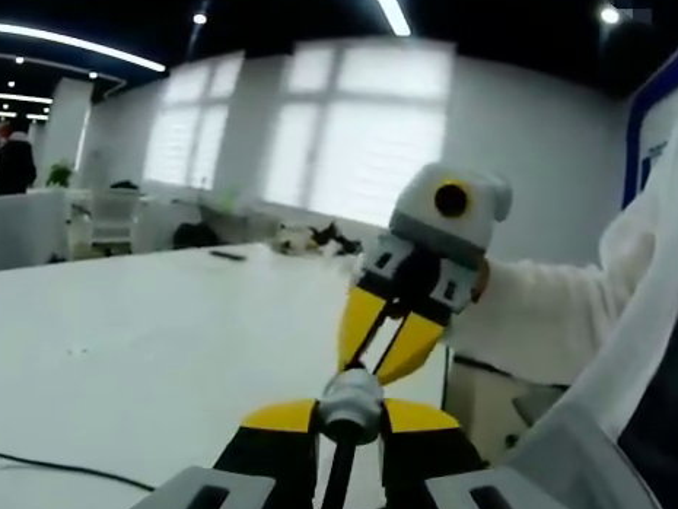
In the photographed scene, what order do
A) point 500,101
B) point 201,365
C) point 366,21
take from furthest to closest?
point 366,21, point 500,101, point 201,365

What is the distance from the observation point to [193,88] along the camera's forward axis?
10.517 feet

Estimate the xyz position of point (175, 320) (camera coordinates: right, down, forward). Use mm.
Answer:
(-395, 156, 660)

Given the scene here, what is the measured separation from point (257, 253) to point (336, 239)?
0.541 meters

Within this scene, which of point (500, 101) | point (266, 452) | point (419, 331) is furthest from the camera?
point (500, 101)

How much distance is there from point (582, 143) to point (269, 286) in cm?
258.2

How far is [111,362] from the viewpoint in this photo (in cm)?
42.6

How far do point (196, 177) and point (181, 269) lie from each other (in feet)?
8.580

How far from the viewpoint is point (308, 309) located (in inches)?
36.93

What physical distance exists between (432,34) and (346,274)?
7.709ft

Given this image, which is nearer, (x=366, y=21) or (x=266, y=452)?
(x=266, y=452)

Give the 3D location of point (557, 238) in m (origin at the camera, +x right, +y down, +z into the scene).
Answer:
(1.739, -0.138, 2.011)

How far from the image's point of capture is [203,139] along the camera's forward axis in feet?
10.390

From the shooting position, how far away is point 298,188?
278.2 cm

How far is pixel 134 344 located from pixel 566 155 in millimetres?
2827

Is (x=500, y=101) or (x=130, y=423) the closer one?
(x=130, y=423)

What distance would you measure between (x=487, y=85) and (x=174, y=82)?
385.3 centimetres

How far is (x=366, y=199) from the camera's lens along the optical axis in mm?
2569

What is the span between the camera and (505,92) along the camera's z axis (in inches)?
80.13

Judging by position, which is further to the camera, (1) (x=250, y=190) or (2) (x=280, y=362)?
(1) (x=250, y=190)

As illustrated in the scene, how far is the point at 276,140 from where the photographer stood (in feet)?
9.264

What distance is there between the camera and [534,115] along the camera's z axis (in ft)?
6.454

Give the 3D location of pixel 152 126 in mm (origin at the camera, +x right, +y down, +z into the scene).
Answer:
(-2641, -1820, 3510)
